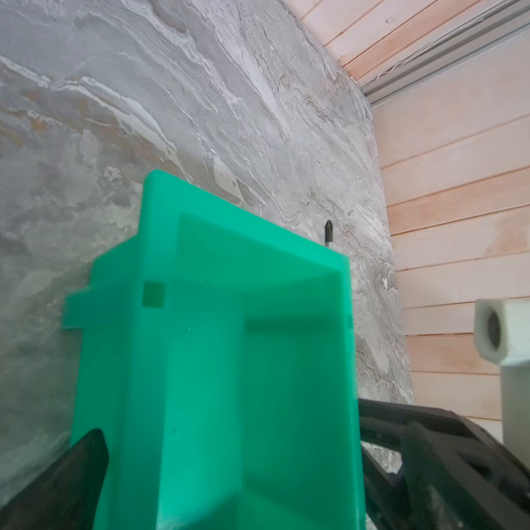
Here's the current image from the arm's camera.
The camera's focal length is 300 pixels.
Query: Sideways distance, fingertips to the green bin near (217, 383)?
A. right 2.1 cm
B. left 2.1 cm
Result: B
Query: How far is the green bin near (217, 383) beyond where the jaws currently end, along the gripper axis?
A. 6.9 cm
B. 3.3 cm
Result: A
